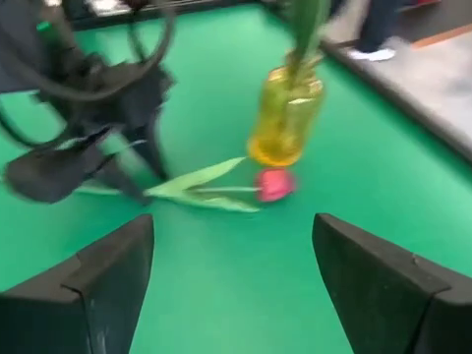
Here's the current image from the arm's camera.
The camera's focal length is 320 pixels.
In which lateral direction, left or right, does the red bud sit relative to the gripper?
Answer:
right
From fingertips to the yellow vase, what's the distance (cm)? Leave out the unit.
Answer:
24.6
